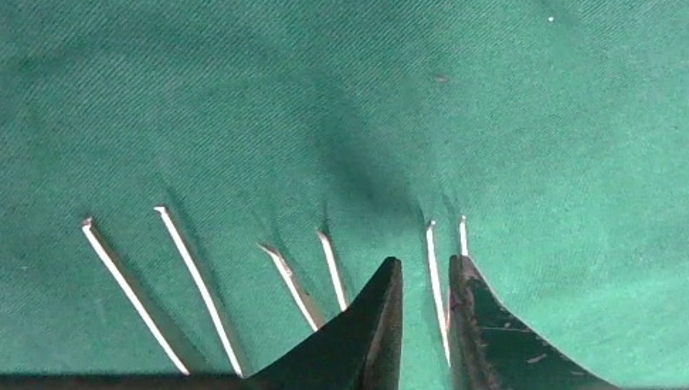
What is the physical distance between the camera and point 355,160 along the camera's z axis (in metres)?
0.141

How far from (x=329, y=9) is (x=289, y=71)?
15mm

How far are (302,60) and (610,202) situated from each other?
0.094 meters

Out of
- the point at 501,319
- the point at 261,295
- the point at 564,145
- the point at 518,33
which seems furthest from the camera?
the point at 261,295

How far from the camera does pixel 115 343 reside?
6.88 inches

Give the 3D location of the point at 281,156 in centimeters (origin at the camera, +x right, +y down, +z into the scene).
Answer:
(-1.3, -0.8, 13.8)

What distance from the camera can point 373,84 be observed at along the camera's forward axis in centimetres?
12.8

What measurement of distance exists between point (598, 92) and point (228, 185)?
0.286ft

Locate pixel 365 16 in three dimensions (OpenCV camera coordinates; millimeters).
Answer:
(4, -34, 117)

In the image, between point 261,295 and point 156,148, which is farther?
point 261,295

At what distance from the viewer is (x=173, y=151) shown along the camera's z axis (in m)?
0.134

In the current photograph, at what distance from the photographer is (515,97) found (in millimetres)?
134

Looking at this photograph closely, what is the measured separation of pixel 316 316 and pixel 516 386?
0.363 feet

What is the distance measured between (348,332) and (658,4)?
9.3 cm

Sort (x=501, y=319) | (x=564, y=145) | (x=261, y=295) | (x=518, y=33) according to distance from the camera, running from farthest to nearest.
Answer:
(x=261, y=295)
(x=564, y=145)
(x=518, y=33)
(x=501, y=319)

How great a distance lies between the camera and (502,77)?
13.0cm

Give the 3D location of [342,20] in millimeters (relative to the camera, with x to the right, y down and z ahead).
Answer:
(0, -33, 117)

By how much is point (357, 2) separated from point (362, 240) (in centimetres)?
6.5

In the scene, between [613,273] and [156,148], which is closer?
[156,148]

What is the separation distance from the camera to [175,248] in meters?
0.154

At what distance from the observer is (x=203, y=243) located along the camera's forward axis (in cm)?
15.4

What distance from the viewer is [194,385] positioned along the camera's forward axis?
0.114 ft

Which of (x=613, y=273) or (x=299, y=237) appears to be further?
(x=613, y=273)
